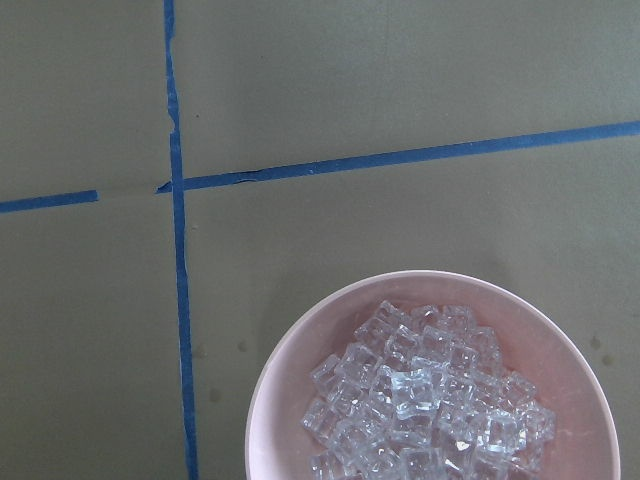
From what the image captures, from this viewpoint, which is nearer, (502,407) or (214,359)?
(502,407)

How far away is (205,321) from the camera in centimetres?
37.6

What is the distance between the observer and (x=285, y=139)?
38.5 cm

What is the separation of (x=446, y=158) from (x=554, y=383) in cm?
18.0

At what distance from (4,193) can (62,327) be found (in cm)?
13.3

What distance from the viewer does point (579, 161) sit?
0.36m

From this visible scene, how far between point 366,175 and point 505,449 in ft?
0.71

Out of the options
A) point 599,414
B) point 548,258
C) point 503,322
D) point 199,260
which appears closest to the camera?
point 599,414

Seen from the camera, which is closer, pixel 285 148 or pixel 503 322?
pixel 503 322

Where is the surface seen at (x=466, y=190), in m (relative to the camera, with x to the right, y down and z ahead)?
(0.114, -0.038, 0.363)

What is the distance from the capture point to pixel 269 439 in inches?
11.48

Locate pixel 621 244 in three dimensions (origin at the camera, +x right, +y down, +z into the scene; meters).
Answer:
(0.225, 0.004, 0.346)

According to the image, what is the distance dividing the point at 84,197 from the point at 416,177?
0.28m

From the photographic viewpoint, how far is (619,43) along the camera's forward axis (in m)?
0.36

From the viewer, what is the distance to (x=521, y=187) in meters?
0.36

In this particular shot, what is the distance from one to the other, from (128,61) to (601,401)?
43.4 cm

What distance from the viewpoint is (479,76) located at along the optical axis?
1.218 feet

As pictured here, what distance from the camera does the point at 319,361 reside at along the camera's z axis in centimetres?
32.8

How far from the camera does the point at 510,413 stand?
299mm

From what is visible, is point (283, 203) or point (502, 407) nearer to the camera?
point (502, 407)

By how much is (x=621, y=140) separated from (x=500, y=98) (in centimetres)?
9.6

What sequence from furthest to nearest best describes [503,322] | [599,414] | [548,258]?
[548,258]
[503,322]
[599,414]

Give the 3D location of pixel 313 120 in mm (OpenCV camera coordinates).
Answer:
(-6, -98, 383)
